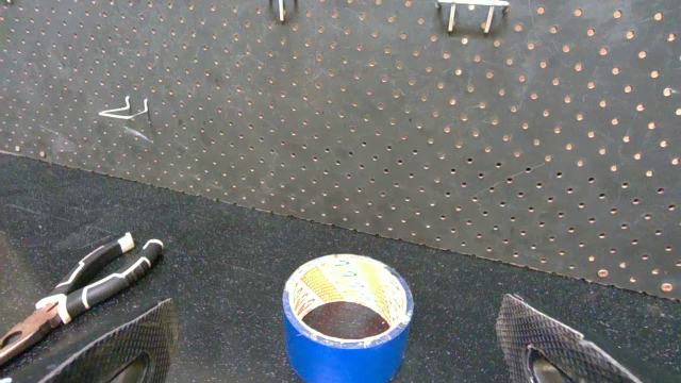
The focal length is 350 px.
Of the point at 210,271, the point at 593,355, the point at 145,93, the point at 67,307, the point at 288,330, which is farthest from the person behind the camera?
the point at 145,93

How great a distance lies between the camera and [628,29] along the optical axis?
25.7 centimetres

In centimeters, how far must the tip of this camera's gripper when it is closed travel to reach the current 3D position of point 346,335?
19.7

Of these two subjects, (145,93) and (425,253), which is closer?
(425,253)

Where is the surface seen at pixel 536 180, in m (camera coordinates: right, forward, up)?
(0.182, 0.318, 0.013)

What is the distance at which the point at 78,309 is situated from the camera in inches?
11.06

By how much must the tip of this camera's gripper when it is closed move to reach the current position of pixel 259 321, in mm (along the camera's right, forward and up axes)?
(-66, 188, -74)

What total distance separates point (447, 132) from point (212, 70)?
25.4cm

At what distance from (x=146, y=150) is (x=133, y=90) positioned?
0.075 metres

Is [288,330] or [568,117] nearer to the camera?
[288,330]

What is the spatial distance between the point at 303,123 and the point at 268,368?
0.232 m

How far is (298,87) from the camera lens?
13.88 inches

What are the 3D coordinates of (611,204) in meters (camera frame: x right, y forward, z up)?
(0.242, 0.307, -0.009)

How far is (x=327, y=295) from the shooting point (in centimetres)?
29.8

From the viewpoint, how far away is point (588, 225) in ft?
1.049

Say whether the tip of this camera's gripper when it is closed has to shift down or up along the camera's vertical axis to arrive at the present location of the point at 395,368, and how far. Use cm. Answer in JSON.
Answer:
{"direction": "down", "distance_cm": 9.2}

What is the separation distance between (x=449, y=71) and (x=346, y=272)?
0.642 feet

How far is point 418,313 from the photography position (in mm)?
301

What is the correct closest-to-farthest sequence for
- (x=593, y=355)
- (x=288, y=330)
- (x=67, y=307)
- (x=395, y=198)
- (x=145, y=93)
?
(x=593, y=355) < (x=288, y=330) < (x=67, y=307) < (x=395, y=198) < (x=145, y=93)

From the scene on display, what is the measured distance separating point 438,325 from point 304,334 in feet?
0.427

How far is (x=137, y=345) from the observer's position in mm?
78

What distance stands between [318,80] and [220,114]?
0.126 meters

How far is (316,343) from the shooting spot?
0.694ft

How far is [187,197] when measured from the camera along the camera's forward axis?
0.451 meters

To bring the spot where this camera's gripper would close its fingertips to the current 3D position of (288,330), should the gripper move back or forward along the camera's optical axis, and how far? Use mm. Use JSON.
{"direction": "forward", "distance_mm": 136}

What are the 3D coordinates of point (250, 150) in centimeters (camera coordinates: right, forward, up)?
(-10.1, 40.0, 5.1)

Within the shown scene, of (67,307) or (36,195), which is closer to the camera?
(67,307)
